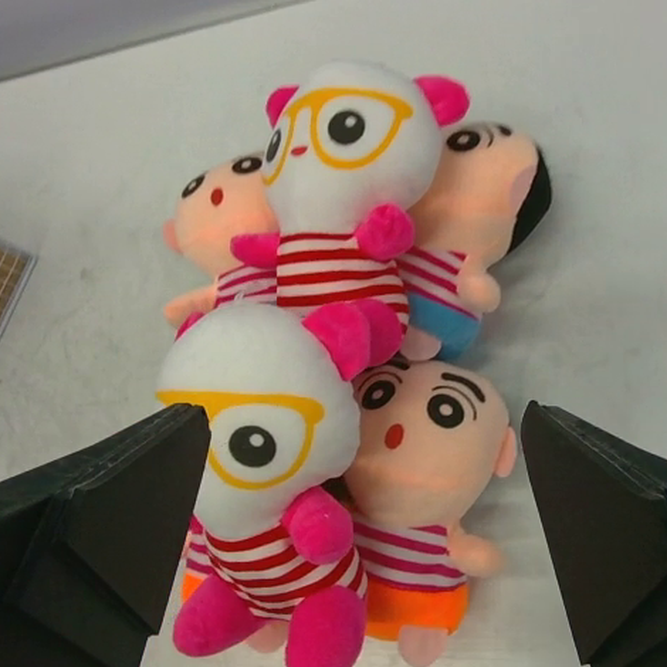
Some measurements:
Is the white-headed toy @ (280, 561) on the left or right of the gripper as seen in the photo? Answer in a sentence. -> Relative to the gripper, the white-headed toy @ (280, 561) is on the left.
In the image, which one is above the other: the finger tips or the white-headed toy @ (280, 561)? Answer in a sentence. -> The finger tips appear above the white-headed toy @ (280, 561) in the image.
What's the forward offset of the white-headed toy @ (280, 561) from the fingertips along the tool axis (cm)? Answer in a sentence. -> To be level with the white-headed toy @ (280, 561), the gripper must still advance 1.1 centimetres.
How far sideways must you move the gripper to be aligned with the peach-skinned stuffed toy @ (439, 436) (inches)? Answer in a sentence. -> The left/right gap between the gripper fingers and the peach-skinned stuffed toy @ (439, 436) measures 1.8 inches right.
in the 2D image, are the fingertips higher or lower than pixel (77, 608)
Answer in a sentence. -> In the 2D image, the fingertips appear higher than pixel (77, 608).
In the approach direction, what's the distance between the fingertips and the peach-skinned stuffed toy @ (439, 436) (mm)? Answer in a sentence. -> The forward distance from the fingertips along the gripper's axis to the peach-skinned stuffed toy @ (439, 436) is 78 millimetres.
